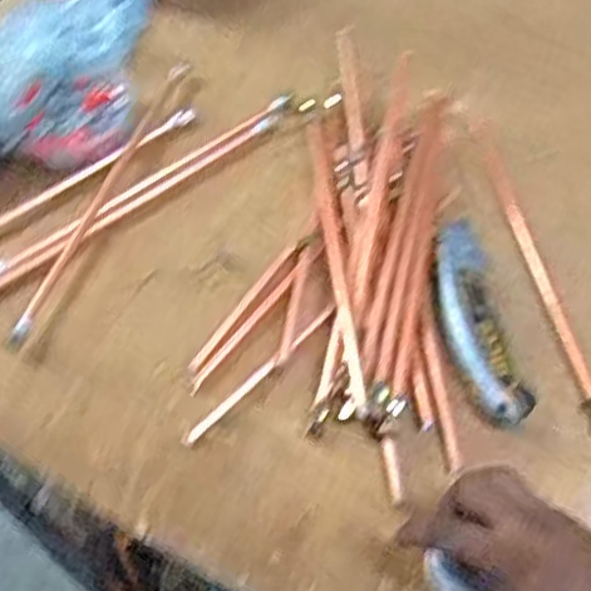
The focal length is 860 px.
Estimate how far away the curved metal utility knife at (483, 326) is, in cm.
62.2
